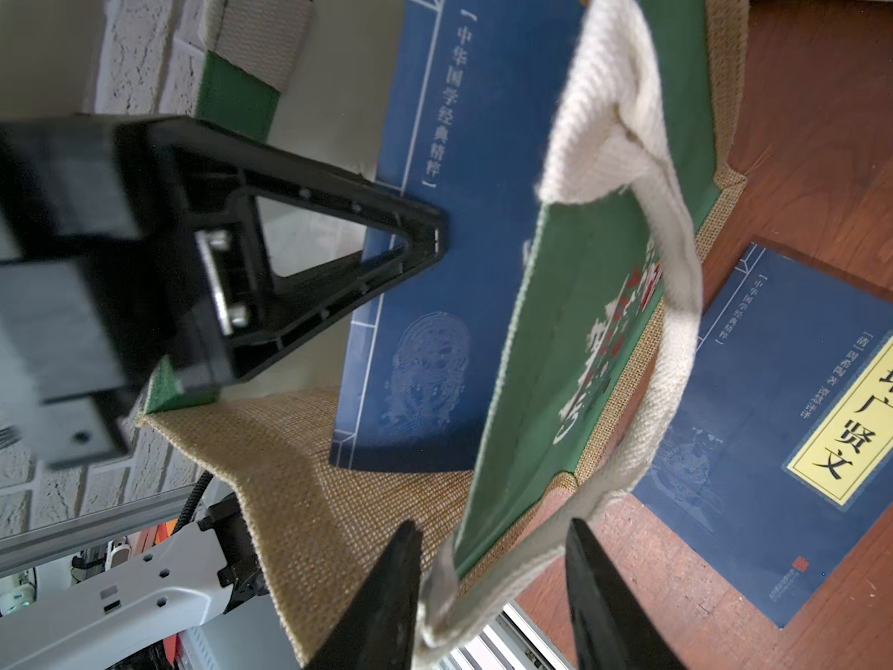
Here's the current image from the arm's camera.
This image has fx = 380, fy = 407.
Operator: What is the fingertip distance to the canvas bag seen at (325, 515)?
Robot: 10.8cm
Operator: Check the distance from my fingertips to the navy book seen at (834, 387).
Robot: 24.8cm
